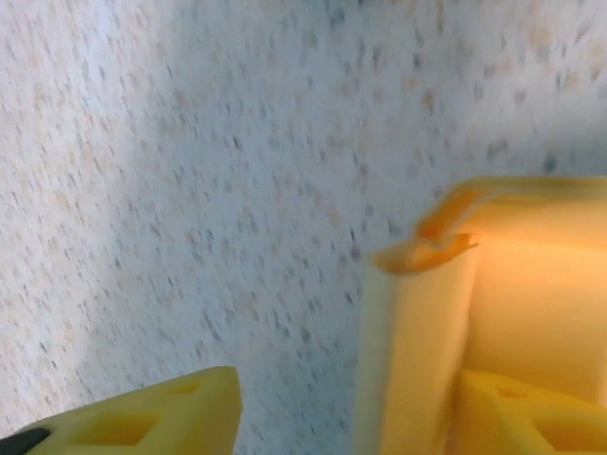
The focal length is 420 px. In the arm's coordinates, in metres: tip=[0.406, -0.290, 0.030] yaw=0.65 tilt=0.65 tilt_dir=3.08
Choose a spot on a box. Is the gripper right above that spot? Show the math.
Box: pixel (411, 355)
Where the gripper would land: (370, 373)
Error right in the picture ≈ 0.017 m
Error up in the picture ≈ 0.012 m
Picture right, in the arm's axes = (cos(yaw), sin(yaw)) = (cos(0.65), sin(0.65)) = (0.796, 0.605)
Picture up, in the arm's axes = (-sin(yaw), cos(yaw)) = (-0.605, 0.796)
Move = error right × picture right + error up × picture up = 0.017 × (0.796, 0.605) + 0.012 × (-0.605, 0.796) = (0.006, 0.020) m
New position = tip + move = (0.406, -0.290) + (0.006, 0.020) = (0.412, -0.270) m
Length of the move = √(0.006² + 0.020²) = 0.021 m
Lined up (within 0.02 m)? 0.021 ≥ 0.02, so no
